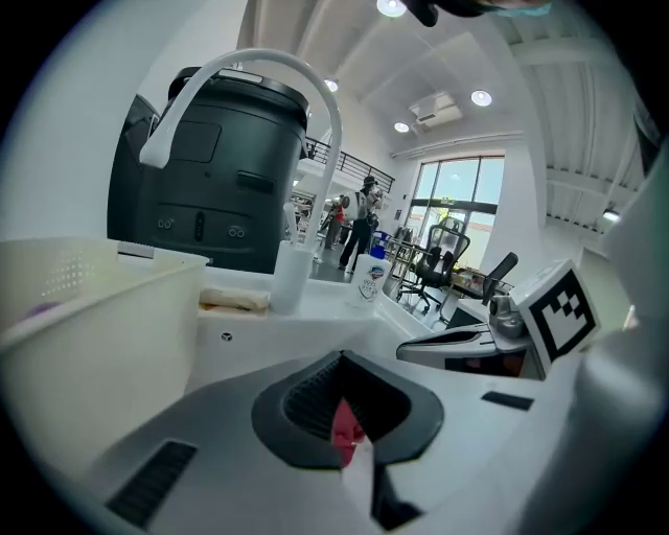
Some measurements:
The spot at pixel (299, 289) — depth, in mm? approx. 242 millimeters
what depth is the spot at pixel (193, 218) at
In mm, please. approx. 355 millimeters
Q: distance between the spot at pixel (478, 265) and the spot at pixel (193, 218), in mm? approx. 5134 millimeters
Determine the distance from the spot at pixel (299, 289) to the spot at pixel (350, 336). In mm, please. approx. 141 millimeters
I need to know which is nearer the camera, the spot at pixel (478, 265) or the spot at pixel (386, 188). the spot at pixel (478, 265)
